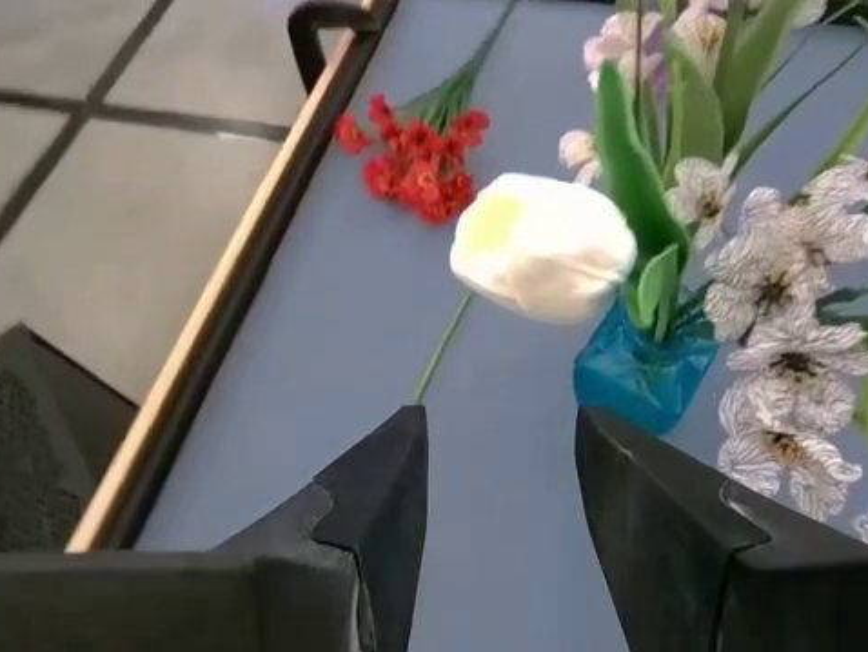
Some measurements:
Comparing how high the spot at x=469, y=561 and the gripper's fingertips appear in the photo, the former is lower.
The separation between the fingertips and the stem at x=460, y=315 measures 0.351 metres.
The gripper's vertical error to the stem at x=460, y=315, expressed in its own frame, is 0.088 metres down.
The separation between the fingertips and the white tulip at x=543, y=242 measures 0.042 metres.
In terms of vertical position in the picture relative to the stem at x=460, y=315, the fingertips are further down.
